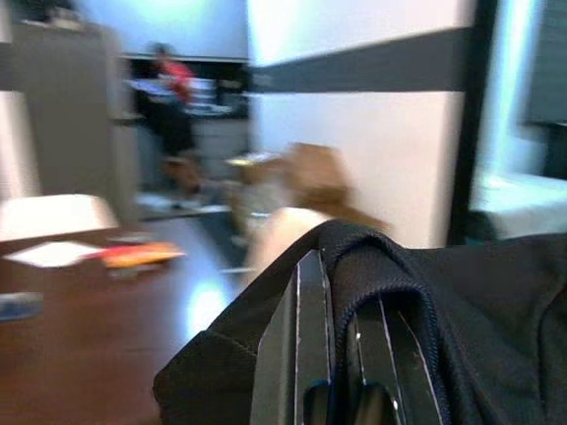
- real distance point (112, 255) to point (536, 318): 0.935 m
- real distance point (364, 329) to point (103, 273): 0.896 m
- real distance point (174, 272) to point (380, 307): 0.849 m
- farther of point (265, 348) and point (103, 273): point (103, 273)
